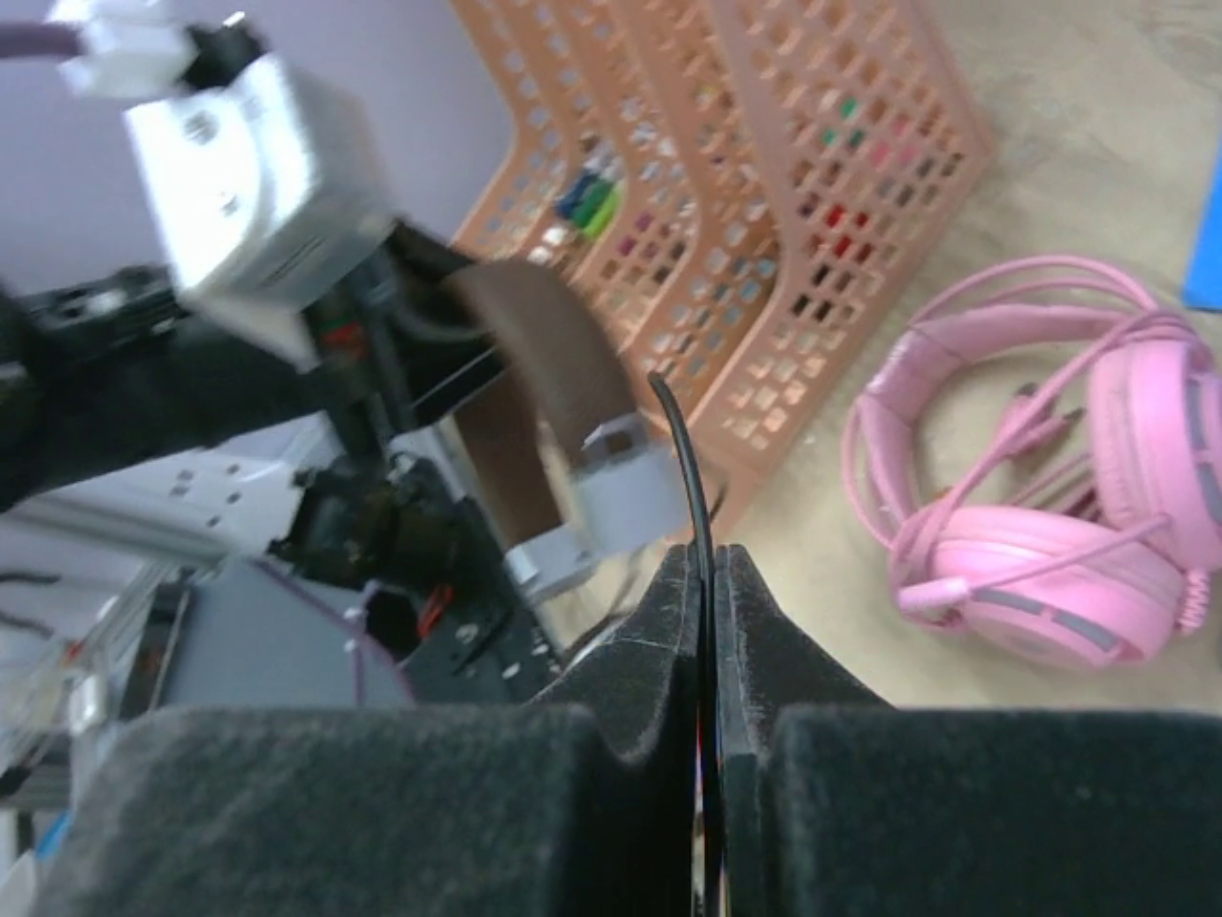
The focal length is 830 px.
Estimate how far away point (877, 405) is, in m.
0.46
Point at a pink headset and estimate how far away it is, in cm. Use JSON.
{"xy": [1075, 583], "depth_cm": 32.2}
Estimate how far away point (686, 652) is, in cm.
9.4
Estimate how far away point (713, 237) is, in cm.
51.5
